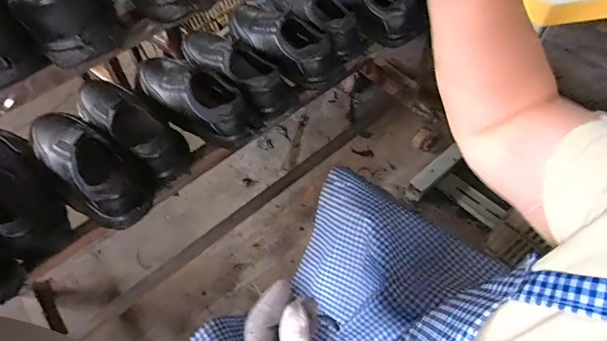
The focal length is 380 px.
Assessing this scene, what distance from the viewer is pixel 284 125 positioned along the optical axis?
145.3 centimetres

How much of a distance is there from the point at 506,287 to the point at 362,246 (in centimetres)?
33.3

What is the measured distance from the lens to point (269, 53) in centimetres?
83.0

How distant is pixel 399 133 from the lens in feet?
4.473

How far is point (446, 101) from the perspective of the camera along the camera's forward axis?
40.0 centimetres

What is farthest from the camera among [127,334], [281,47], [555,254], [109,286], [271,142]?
[271,142]

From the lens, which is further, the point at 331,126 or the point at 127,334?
the point at 331,126

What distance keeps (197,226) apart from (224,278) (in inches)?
8.68

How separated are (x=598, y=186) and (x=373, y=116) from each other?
110.0cm

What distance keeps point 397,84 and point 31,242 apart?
1.152 metres

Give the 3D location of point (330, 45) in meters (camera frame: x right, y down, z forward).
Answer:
(0.055, -0.254, 0.777)

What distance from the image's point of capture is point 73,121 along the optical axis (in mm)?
717

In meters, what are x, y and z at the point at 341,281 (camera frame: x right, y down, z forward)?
(0.066, 0.192, 0.666)

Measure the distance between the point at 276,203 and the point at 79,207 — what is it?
2.191 ft

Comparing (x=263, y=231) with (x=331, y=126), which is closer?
(x=263, y=231)

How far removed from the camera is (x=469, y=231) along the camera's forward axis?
1.232 m

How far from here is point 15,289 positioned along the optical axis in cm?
57.9

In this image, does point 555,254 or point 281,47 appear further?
point 281,47

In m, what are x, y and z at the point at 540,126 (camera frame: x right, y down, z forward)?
(0.216, -0.040, 0.350)

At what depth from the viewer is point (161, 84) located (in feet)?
2.507

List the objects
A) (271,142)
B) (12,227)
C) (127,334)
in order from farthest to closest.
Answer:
(271,142) → (127,334) → (12,227)

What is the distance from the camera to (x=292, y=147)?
1404mm

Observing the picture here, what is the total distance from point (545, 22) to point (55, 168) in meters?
0.838
